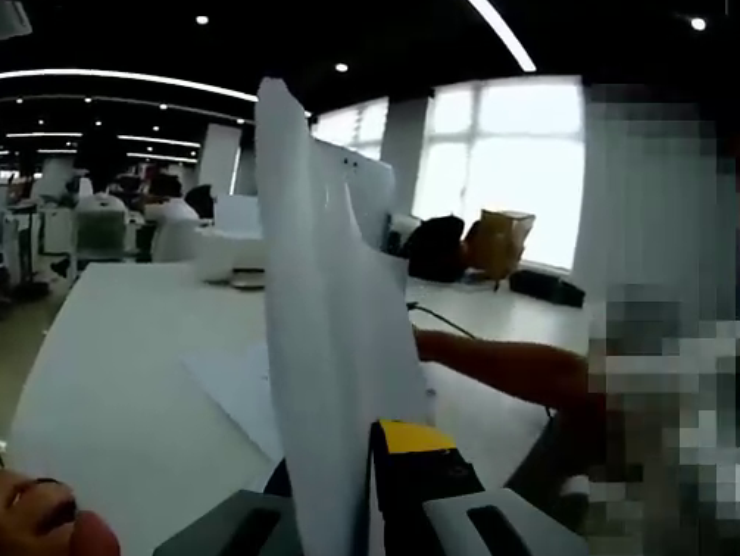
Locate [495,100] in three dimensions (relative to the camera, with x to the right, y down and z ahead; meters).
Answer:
(1.312, -1.845, 2.669)

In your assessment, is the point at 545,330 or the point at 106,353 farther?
the point at 545,330

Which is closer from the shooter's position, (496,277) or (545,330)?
(545,330)

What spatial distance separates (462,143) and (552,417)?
3159 mm

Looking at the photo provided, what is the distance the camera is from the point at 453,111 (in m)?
3.040

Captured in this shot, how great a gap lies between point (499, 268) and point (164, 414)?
188.4 cm

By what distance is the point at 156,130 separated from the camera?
4589 millimetres

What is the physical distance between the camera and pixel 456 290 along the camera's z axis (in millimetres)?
1409

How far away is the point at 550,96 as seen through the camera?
222.2 cm

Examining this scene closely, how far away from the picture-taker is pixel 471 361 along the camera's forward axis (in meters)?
0.421

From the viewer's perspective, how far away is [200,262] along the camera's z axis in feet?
2.823

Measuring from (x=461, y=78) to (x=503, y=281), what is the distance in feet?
8.237

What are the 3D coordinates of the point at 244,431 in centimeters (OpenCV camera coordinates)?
(-13.7, 17.0, 29.2)

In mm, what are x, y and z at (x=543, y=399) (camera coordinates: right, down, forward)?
(228, 159, 339)

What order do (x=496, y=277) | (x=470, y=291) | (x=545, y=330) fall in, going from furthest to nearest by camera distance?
(x=496, y=277) → (x=470, y=291) → (x=545, y=330)

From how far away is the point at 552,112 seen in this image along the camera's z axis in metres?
2.240

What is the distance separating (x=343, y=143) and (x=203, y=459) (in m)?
4.663

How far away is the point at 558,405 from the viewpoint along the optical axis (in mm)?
326

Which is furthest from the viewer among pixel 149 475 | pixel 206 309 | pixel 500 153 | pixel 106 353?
pixel 500 153

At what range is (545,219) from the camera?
94.65 inches

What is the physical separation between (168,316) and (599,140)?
305.9 cm

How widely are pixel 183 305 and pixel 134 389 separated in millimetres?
361

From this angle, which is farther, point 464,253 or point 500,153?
point 500,153
